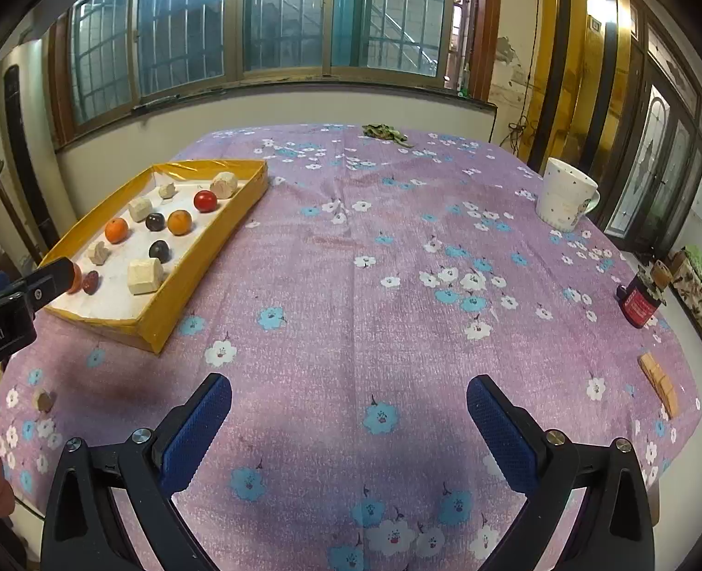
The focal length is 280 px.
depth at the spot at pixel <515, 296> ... 25.6 centimeters.
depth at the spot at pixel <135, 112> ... 96.5 centimeters.
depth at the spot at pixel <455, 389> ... 18.1 centimeters.
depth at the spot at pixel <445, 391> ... 18.0 centimeters.
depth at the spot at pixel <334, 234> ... 30.6 centimeters.
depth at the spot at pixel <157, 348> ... 17.9 centimeters.
